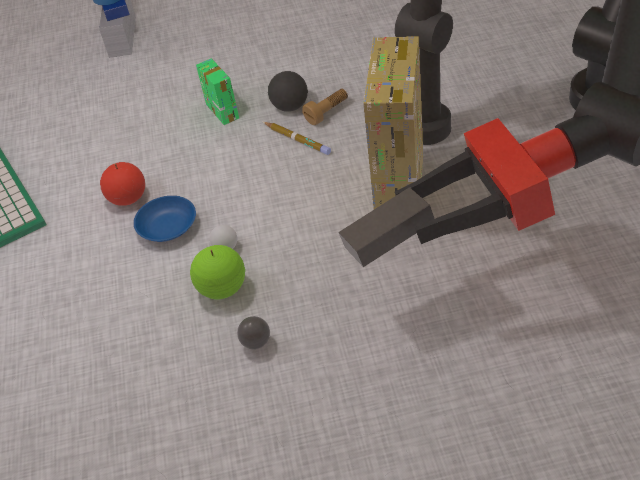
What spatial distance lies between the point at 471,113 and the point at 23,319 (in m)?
0.76

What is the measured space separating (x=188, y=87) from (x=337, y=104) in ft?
0.94

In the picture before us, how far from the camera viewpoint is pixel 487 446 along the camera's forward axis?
1016mm

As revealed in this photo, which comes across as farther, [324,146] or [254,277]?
[324,146]

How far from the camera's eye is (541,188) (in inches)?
40.42

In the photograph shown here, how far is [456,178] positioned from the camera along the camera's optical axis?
44.55 inches

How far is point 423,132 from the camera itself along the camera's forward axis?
136.2cm

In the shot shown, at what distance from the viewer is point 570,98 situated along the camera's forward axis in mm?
1404

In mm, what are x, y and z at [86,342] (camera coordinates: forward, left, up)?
(1189, 315, -138)

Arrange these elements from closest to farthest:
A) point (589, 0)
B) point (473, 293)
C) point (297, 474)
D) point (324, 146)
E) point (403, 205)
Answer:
point (297, 474)
point (403, 205)
point (473, 293)
point (324, 146)
point (589, 0)

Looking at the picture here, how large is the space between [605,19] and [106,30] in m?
0.87

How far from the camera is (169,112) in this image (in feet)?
4.98

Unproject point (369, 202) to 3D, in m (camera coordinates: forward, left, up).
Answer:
(1.311, -0.074, 0.056)

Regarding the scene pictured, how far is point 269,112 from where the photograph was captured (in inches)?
58.51

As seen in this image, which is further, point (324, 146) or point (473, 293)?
point (324, 146)

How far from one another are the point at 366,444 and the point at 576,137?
1.462 feet

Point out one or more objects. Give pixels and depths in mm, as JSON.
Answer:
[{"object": "bowl", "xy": [164, 218], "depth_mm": 1332}, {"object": "block", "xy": [118, 33], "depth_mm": 1618}]

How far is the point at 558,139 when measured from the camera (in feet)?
3.51
